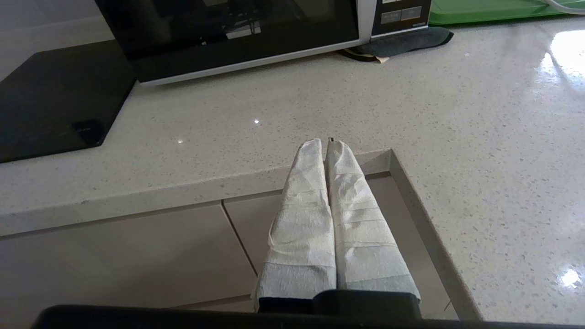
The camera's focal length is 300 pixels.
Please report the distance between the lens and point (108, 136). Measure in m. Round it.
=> Approximately 0.44 meters.
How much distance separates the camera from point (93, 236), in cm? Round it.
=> Approximately 36 centimeters.
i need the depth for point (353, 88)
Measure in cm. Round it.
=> Approximately 44 centimeters.
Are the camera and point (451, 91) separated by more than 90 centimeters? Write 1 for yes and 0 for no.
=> 0
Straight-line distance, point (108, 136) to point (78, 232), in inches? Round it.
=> Approximately 6 inches.
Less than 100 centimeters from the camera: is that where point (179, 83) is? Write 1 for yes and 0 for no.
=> 1
